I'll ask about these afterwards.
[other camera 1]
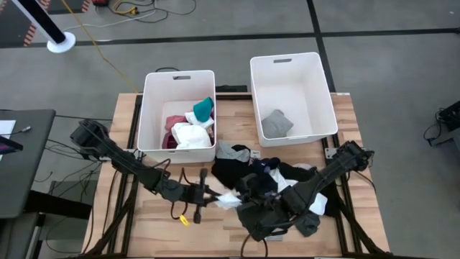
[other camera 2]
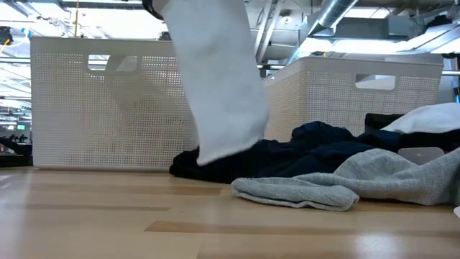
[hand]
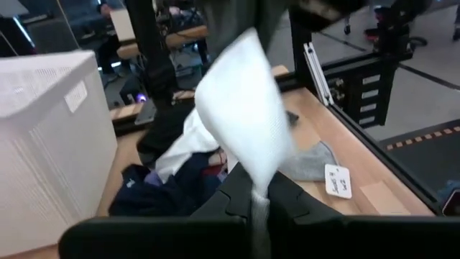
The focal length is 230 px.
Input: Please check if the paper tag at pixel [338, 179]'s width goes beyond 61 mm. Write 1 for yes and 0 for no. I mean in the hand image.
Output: 0
